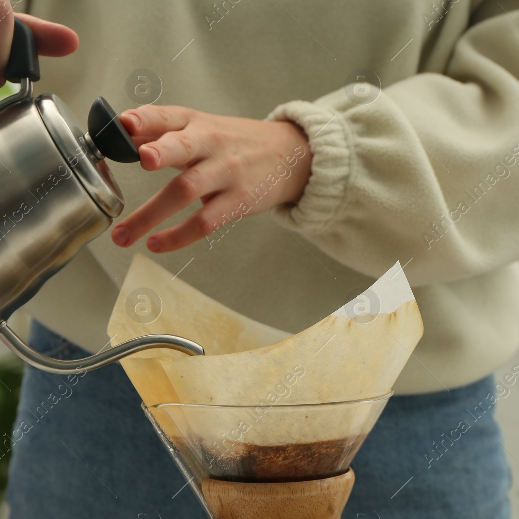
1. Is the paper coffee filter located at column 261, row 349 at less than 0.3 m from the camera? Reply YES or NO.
NO.
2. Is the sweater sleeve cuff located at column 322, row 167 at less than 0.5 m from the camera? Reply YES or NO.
NO.
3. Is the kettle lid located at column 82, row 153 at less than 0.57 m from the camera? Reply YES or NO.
NO.
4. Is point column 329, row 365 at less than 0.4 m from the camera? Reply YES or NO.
NO.
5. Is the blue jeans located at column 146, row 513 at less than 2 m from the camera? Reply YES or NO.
YES.
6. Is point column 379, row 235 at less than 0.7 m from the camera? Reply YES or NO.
NO.
